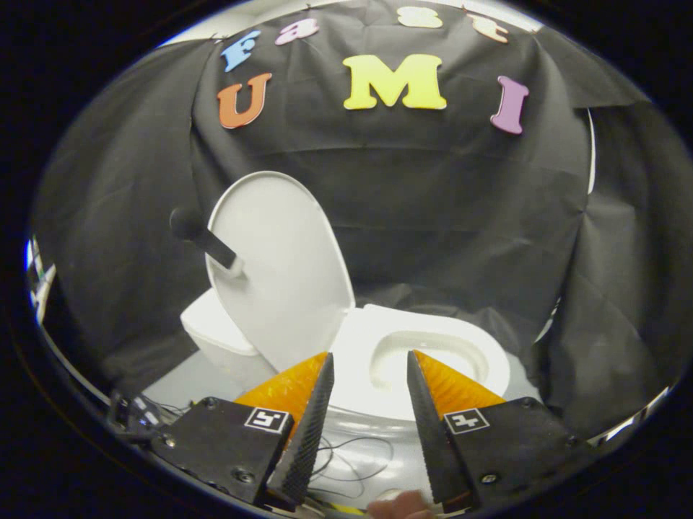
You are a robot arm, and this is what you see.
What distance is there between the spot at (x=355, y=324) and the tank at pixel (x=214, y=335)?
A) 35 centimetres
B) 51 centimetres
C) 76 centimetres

A

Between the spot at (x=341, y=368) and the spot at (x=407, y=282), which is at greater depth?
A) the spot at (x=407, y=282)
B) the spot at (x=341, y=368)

A

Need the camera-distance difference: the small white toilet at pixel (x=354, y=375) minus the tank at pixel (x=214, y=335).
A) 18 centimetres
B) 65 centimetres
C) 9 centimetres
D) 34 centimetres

C

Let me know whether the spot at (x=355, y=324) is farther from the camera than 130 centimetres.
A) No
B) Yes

A

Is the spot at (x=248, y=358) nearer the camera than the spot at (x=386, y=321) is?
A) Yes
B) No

A

